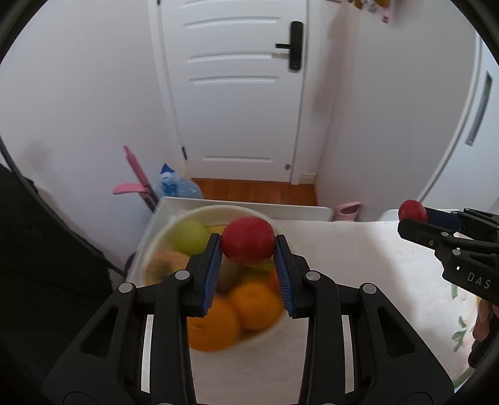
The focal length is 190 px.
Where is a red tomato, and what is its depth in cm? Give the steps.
Position in the image: (247, 245)
Edge pixels: (220, 244), (274, 238)
Span in the image = sqrt((274 - 220)^2 + (244 - 238)^2) = 54 px
True span: about 3.1 cm
Distance from the camera = focal length * true span / span in the image = 190 * 3.1 / 54 = 10.9 cm
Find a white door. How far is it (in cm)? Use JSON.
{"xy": [236, 93], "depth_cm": 95.1}
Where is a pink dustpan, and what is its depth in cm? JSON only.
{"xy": [133, 186], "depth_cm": 41.2}
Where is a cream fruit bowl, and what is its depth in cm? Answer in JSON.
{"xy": [162, 236], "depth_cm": 23.9}
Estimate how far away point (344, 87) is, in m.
0.76
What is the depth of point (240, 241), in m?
0.10
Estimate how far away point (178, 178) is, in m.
0.83
